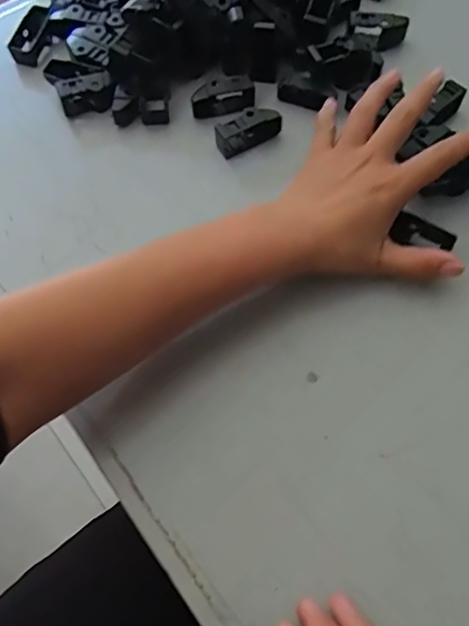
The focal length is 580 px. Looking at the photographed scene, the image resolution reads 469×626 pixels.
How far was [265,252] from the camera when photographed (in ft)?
1.10

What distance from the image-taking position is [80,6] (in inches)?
19.14

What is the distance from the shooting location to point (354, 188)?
1.191 ft

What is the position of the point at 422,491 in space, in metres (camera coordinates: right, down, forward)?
(0.110, 0.104, 0.340)

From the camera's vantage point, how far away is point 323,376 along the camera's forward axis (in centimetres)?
36.5

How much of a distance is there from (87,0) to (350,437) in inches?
16.57

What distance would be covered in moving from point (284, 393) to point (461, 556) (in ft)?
0.44

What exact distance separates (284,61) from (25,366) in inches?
12.65

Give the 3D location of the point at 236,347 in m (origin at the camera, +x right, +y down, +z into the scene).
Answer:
(0.001, 0.022, 0.370)

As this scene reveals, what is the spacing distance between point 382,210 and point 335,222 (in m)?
0.04

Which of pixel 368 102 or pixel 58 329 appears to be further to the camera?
pixel 368 102

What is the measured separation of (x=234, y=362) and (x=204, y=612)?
14.2 cm

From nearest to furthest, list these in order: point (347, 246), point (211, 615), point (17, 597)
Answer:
point (211, 615) < point (347, 246) < point (17, 597)

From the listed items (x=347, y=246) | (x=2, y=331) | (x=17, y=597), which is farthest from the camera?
(x=17, y=597)

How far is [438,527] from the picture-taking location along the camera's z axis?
331 millimetres

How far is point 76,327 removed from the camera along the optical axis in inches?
11.58

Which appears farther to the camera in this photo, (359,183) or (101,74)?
(101,74)

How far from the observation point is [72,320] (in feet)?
0.96

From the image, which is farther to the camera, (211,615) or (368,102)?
(368,102)

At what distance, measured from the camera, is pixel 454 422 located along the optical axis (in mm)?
353

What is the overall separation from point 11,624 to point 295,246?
1.087 ft

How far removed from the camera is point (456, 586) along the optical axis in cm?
31.7

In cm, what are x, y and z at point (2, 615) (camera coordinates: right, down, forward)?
(-16.8, 22.0, 42.0)
